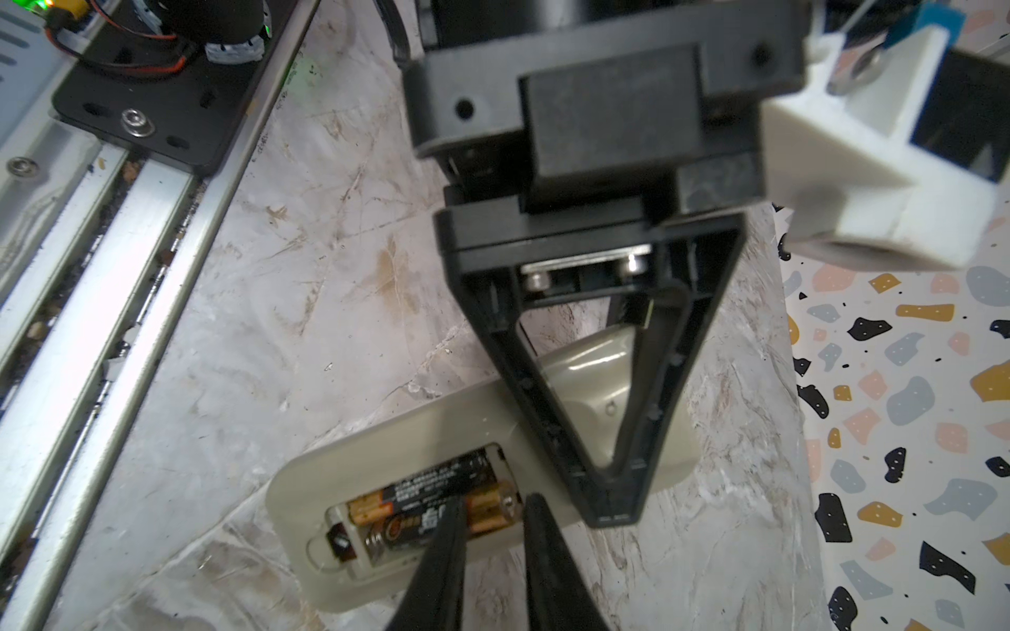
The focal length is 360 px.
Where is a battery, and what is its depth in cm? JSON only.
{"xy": [461, 474], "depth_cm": 10.5}
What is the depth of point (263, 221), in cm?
22.6
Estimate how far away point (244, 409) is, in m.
0.199
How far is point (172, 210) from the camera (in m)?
0.204
